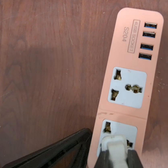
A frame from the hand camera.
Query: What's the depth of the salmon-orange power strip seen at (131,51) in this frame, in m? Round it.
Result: 0.12 m
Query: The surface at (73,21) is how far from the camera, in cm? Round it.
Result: 20 cm
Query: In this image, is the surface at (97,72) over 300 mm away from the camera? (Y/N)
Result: N
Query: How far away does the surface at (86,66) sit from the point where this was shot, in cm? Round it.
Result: 18 cm
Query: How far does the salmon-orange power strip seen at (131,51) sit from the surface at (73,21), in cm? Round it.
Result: 11 cm
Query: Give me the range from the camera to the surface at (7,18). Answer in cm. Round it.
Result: 24 cm
